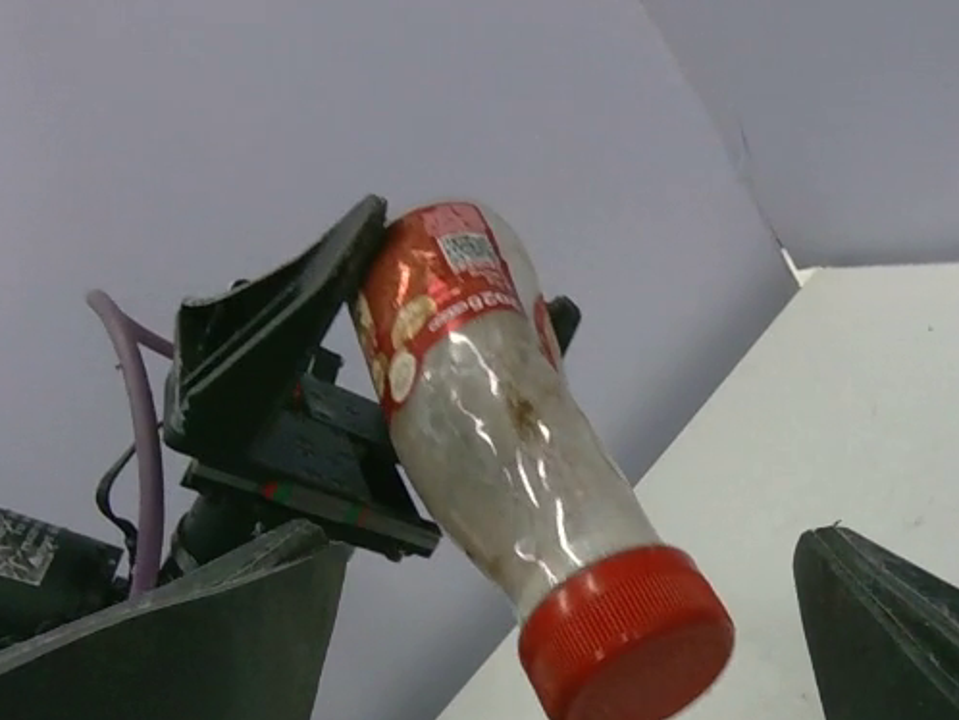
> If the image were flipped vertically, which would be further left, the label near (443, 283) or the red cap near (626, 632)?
The label
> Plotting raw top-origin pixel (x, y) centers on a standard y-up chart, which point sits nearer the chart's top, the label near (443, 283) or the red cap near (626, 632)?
The red cap
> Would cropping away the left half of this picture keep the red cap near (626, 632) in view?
Yes
